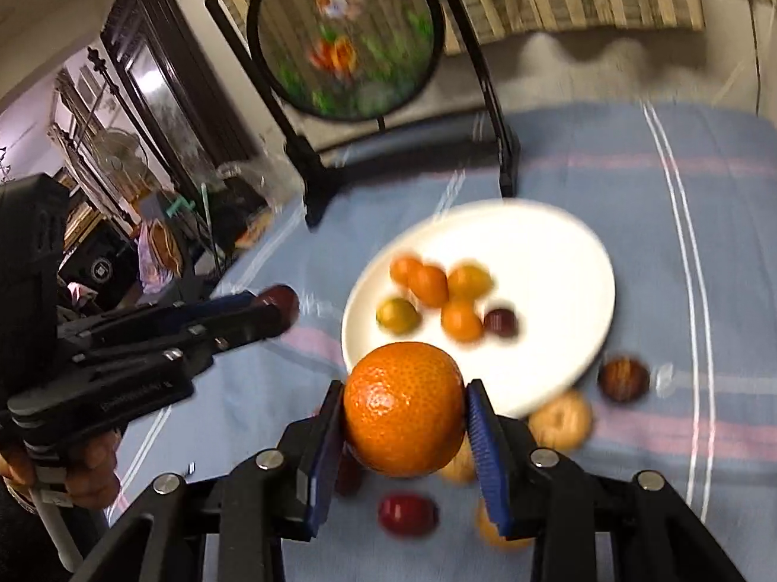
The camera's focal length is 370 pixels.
Query: how wide would u say the orange @ [405, 388] is
Result: It's about 37 mm across.
Query: Of the white plate @ [550, 267] and the dark red fruit @ [402, 513], which sits deeper in the scene?
Result: The farther one is the white plate.
